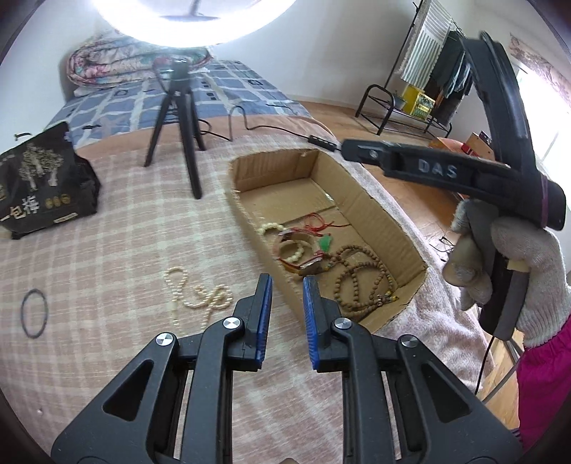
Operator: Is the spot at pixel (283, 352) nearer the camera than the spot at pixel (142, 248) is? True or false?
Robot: true
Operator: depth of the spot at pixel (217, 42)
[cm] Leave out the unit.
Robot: 19.4
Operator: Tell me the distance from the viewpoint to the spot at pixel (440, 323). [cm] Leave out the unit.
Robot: 24.7
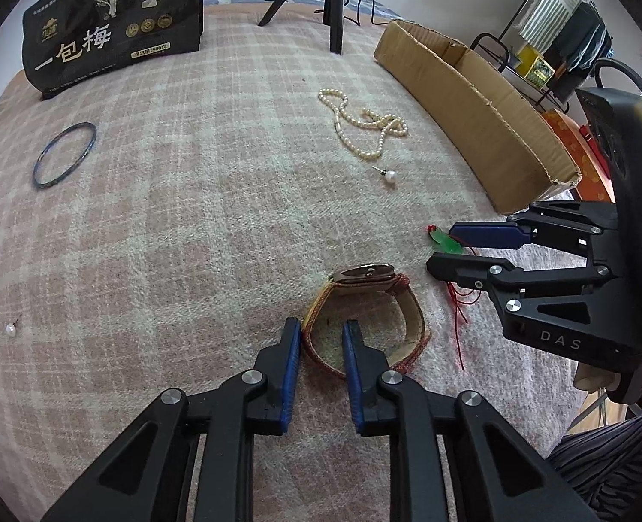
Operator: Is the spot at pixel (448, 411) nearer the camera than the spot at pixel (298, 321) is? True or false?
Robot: true
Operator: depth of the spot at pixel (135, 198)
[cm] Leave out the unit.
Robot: 12.5
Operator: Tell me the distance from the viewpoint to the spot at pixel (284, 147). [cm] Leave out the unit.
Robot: 16.1
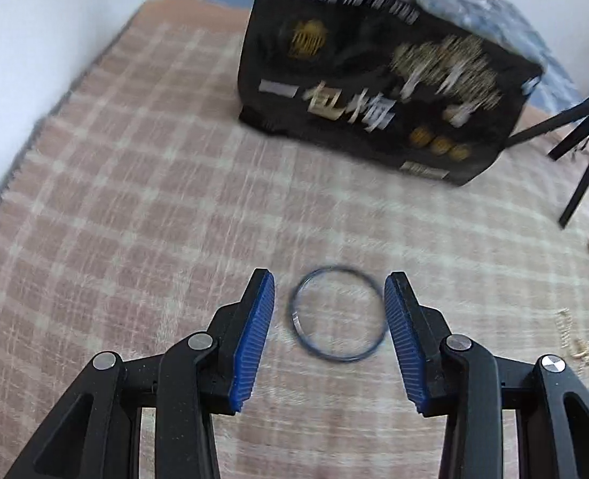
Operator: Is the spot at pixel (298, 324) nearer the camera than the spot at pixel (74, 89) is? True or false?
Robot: true
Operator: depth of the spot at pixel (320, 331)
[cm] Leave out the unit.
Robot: 21.2
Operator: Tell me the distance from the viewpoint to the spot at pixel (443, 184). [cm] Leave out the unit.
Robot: 29.3
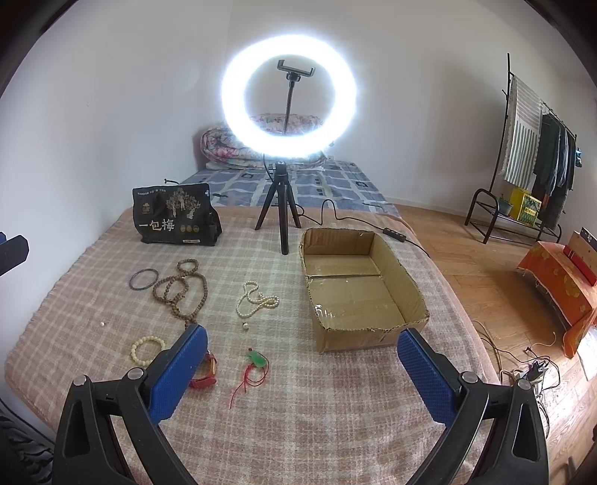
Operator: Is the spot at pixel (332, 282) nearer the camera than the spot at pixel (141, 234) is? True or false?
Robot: true
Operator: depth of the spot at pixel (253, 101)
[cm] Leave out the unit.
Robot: 135.2
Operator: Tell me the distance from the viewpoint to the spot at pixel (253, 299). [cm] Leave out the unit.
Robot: 39.0
